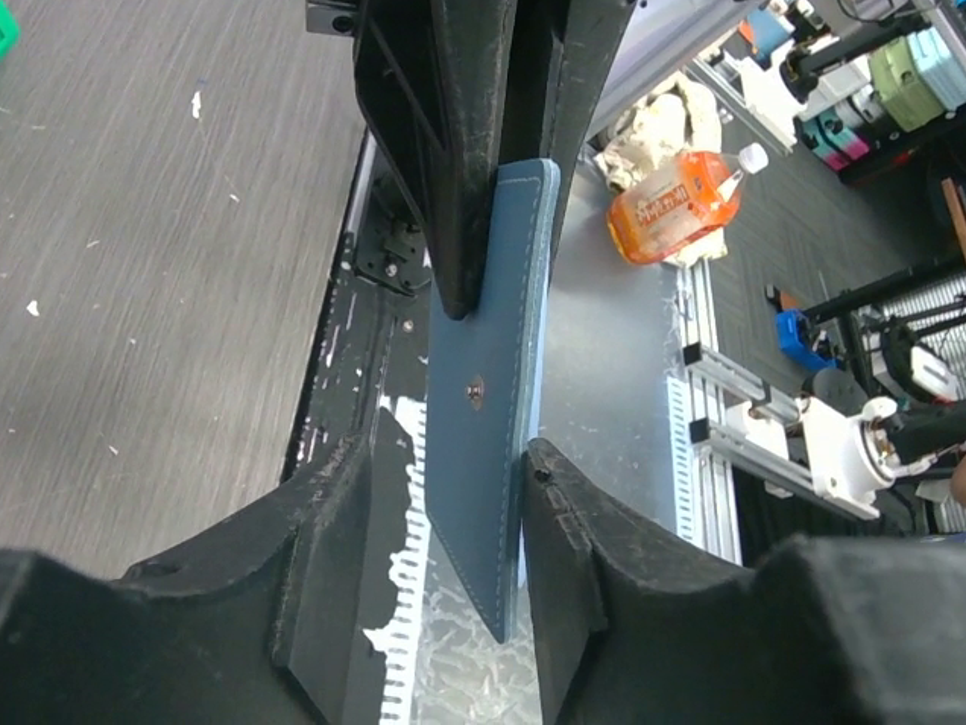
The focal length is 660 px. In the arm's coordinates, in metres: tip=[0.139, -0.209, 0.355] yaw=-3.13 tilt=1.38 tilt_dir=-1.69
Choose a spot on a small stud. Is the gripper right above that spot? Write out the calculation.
Small stud: at (473, 391)
Going straight down, the gripper lands at: (128, 601)
Error right in the image: about 0.006 m
Error up in the image: about 0.013 m
Image right, in the arm's axes = (cos(yaw), sin(yaw)) = (cos(-3.13), sin(-3.13)) = (-1.000, -0.012)
Image up, in the arm's axes = (-sin(yaw), cos(yaw)) = (0.012, -1.000)
Move = error right * image right + error up * image up = 0.006 * (-1.000, -0.012) + 0.013 * (0.012, -1.000) = (-0.006, -0.013) m
Target = tip + move = (0.139, -0.209) + (-0.006, -0.013) = (0.133, -0.222) m
Distance to move = sqrt((-0.006)^2 + (-0.013)^2) = 0.014 m
Lined up (within 0.02 m)? 0.014 < 0.02, so yes
